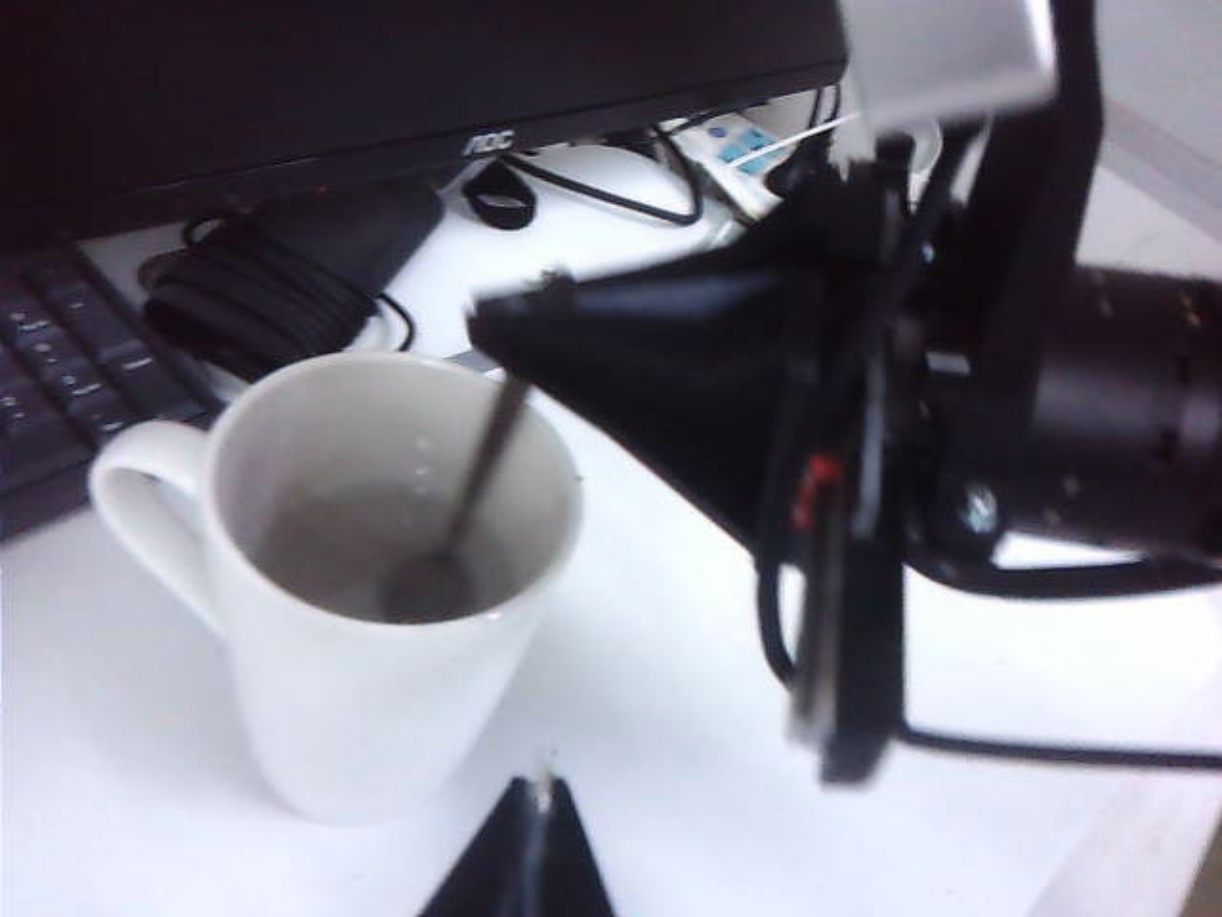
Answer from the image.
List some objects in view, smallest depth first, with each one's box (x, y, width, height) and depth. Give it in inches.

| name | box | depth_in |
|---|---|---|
| white mug | [90, 353, 490, 470] | 7.8 |
| black computer monitor | [0, 0, 844, 250] | 9.8 |
| black keyboard | [0, 248, 220, 293] | 11.9 |
| coiled black cable | [181, 210, 235, 142] | 14.1 |

